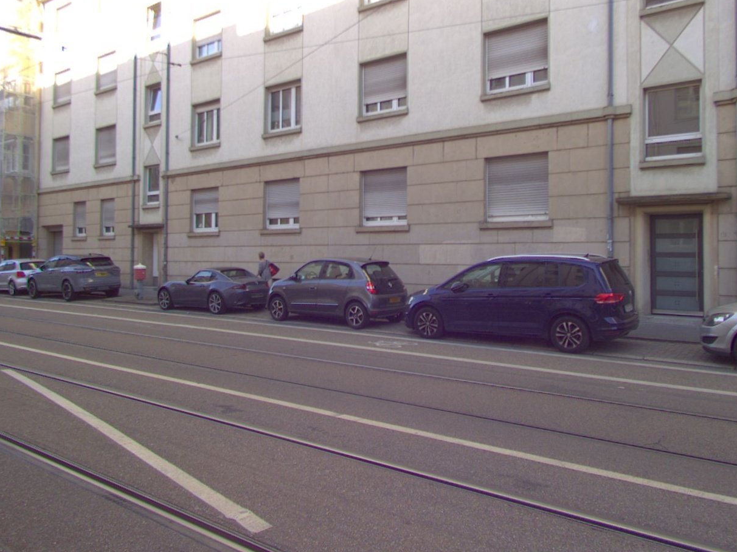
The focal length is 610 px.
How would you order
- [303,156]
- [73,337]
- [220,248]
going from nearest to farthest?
1. [73,337]
2. [303,156]
3. [220,248]

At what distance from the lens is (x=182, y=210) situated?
23344mm

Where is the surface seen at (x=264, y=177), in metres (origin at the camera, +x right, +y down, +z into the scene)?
(-3.58, -3.29, 20.57)

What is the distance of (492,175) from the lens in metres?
15.7

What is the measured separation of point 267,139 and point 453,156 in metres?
7.30

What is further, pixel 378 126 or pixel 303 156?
pixel 303 156

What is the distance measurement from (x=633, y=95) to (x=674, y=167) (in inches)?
72.4

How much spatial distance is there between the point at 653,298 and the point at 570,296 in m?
4.43

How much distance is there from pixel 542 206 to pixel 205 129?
539 inches

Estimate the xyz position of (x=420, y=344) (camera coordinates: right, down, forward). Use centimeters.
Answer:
(96, 121, 1132)

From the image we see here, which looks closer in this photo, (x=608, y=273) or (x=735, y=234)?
(x=608, y=273)

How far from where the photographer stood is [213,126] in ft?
73.8

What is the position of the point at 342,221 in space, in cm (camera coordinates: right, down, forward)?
(-79, -162, 1847)

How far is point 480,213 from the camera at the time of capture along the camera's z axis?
15703 mm

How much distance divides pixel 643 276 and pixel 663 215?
1433 mm

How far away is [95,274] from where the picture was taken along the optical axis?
69.0 ft

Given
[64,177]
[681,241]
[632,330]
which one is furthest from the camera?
[64,177]

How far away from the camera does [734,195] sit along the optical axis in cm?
1229

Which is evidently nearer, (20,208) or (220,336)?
(220,336)

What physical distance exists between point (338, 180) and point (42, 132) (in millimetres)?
20373

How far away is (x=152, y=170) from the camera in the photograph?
85.3 ft

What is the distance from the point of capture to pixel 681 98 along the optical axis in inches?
602

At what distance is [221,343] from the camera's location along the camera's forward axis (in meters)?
10.5
